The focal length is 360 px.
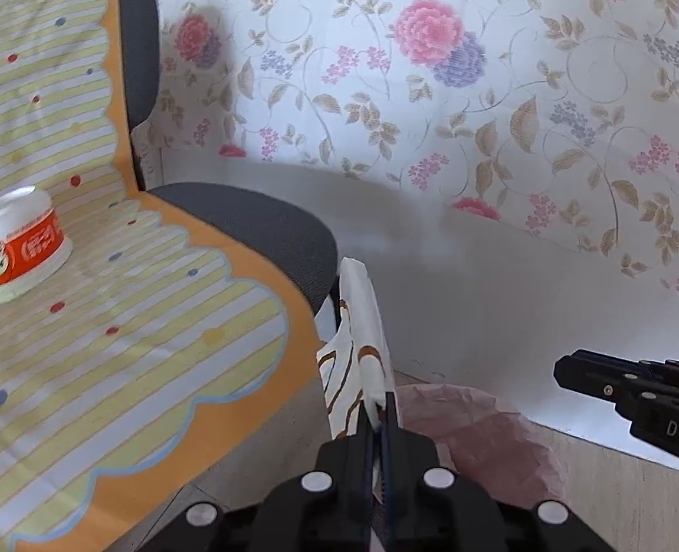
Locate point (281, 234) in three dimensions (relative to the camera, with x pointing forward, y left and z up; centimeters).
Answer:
(31.6, 5.1, 3.7)

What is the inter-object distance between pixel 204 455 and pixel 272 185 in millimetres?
604

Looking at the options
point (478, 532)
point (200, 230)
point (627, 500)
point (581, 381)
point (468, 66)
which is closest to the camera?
point (478, 532)

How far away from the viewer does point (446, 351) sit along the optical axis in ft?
2.336

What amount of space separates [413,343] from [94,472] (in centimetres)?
66.7

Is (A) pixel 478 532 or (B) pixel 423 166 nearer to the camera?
(A) pixel 478 532

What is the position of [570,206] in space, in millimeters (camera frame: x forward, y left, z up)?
(466, -344, 117)

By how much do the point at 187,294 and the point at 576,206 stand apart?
20.71 inches

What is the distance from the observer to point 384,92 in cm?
52.5

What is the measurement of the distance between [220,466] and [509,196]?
680 mm

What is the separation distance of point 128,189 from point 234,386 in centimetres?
37.8

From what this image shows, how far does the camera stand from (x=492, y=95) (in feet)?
1.482

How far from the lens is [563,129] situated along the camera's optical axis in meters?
0.421

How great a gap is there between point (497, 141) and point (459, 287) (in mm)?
270

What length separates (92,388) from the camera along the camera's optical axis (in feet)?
0.565

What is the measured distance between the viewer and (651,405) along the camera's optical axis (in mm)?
94

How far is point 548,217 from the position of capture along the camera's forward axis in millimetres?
491

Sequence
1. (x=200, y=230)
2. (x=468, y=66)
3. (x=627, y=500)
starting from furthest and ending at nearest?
(x=627, y=500) > (x=468, y=66) > (x=200, y=230)

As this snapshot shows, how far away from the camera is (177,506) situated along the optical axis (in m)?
0.499

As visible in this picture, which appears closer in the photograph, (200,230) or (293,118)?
(200,230)

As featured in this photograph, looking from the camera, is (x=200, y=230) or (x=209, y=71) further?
(x=209, y=71)

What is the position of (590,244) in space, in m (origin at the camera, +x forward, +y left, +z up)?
(0.473, -0.391, 0.062)

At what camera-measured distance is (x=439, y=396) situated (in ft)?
1.365
